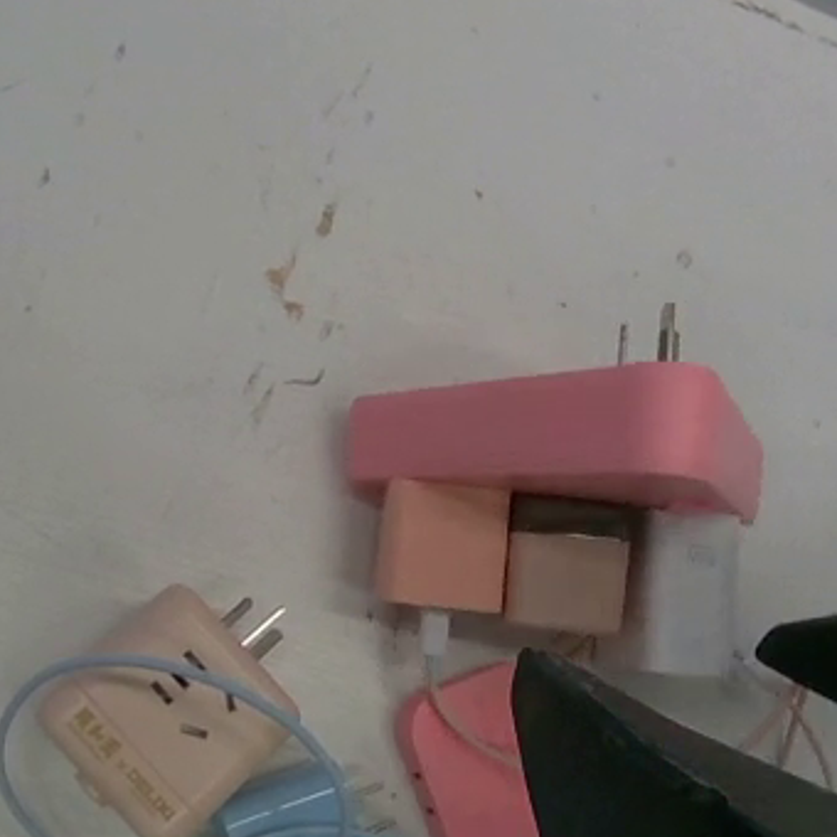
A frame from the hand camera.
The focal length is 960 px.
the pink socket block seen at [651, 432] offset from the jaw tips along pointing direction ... 103 millimeters.
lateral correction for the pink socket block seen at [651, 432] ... Right.
